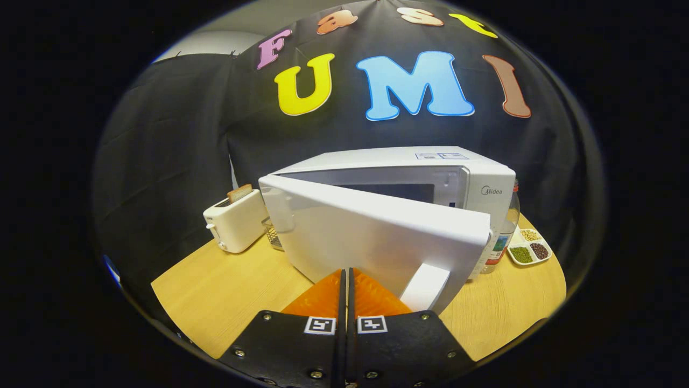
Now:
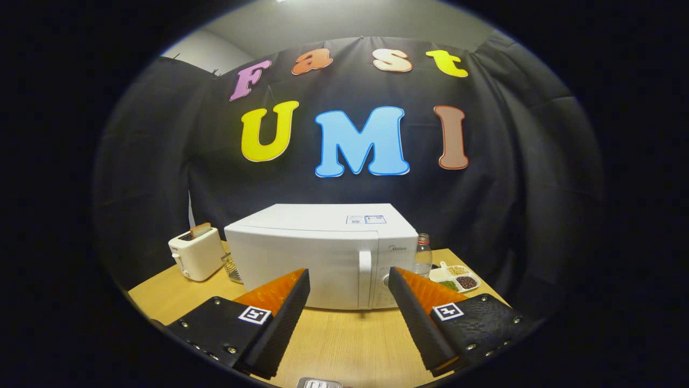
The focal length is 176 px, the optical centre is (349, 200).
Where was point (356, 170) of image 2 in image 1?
[414, 111]
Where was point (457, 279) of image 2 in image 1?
[531, 246]
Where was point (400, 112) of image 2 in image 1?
[449, 56]
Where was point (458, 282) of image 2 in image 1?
[532, 250]
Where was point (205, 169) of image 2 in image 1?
[243, 135]
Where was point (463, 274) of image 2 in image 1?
[535, 240]
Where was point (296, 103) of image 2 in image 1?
[331, 55]
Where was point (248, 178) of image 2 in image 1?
[291, 135]
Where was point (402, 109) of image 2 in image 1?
[451, 53]
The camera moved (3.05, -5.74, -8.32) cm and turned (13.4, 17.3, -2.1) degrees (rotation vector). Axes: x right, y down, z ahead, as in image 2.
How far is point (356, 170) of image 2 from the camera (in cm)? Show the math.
Same point in image 1: (414, 111)
Lens distortion: too large to triangulate
Depth by eye ≈ 62.7 cm
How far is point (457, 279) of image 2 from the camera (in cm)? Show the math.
Same point in image 1: (531, 246)
Lens distortion: too large to triangulate
Depth by eye ≈ 39.1 cm
